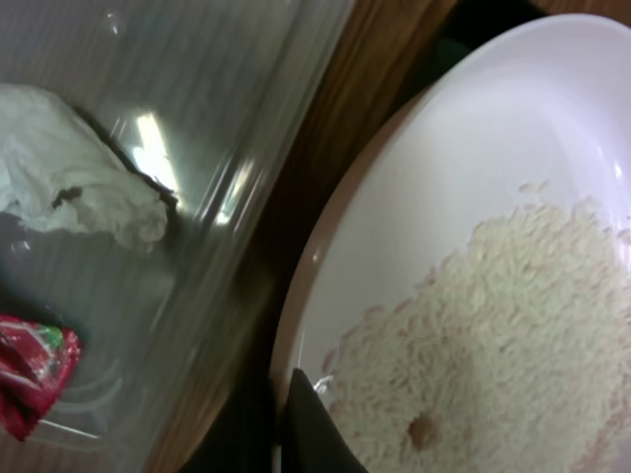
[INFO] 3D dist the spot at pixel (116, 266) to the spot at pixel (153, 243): 4.6 centimetres
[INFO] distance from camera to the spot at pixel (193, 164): 21.9 centimetres
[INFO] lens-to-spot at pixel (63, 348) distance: 20.5 centimetres
